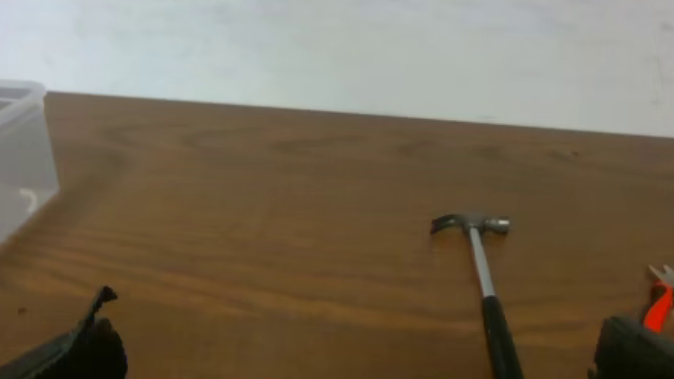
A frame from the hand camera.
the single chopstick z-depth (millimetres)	Not in this picture
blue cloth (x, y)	Blue cloth not visible
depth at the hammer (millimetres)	335
